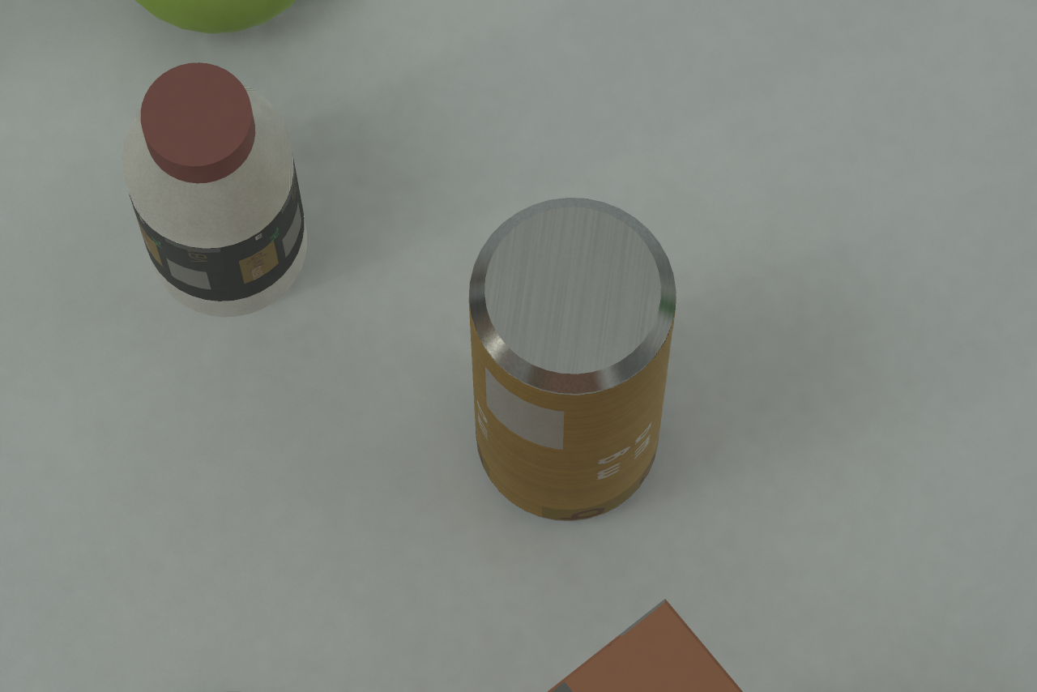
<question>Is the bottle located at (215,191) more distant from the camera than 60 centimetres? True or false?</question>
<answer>True.</answer>
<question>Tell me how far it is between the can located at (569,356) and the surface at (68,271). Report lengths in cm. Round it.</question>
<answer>About 21 centimetres.</answer>
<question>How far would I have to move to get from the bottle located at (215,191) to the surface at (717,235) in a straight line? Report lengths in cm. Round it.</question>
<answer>About 17 centimetres.</answer>
